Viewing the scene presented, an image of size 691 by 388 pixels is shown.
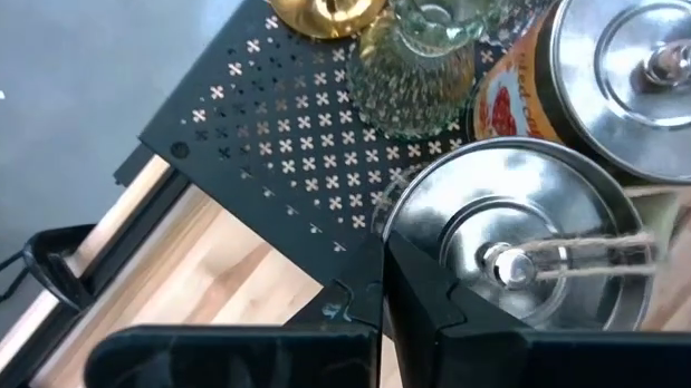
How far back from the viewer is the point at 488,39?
0.191m

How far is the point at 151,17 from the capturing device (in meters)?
1.163

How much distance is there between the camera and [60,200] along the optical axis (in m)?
1.141

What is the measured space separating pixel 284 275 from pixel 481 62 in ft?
0.781

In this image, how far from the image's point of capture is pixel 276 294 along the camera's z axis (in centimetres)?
33.0

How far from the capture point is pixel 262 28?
195 mm

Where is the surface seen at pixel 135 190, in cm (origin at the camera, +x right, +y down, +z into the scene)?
(-18.6, -0.3, 32.1)

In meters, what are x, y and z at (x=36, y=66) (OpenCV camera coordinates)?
(-0.987, -0.408, 1.157)

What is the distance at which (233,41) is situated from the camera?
19.5cm

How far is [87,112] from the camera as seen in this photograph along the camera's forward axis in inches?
45.19

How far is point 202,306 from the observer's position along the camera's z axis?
332mm

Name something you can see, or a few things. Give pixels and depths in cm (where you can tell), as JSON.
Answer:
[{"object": "lidded candle tin", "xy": [515, 254], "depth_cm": 10.8}, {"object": "clear glass holders", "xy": [420, 75]}]

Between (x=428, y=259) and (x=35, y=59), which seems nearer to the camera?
(x=428, y=259)

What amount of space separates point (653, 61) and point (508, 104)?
4.7cm

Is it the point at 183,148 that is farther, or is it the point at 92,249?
the point at 92,249

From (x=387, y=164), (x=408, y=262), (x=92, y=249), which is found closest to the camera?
(x=408, y=262)

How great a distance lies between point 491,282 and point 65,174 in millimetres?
1392

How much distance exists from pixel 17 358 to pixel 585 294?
43.6 centimetres
